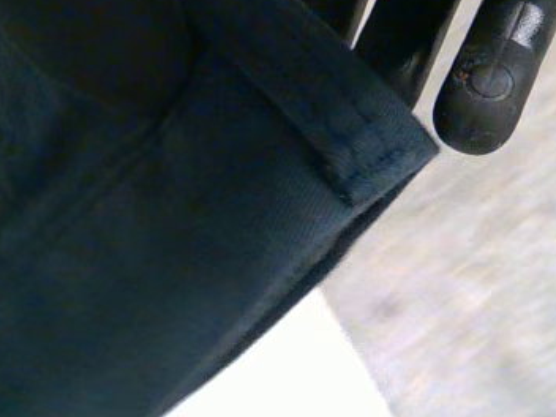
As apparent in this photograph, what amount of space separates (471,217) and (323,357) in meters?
0.227

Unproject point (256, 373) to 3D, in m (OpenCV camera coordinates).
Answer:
(-0.020, 0.155, 0.614)

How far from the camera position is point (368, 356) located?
2.491ft

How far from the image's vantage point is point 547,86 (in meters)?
0.646

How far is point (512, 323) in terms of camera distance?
682mm

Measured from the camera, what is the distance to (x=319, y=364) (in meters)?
0.701

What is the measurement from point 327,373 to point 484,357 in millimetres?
171

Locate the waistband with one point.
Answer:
(307, 101)

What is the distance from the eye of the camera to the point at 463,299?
0.705 meters

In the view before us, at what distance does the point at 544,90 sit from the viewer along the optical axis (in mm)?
648

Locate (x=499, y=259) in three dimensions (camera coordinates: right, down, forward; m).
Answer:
(0.241, 0.055, 0.683)

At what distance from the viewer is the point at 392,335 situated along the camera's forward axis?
0.745m

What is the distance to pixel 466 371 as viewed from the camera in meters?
0.708
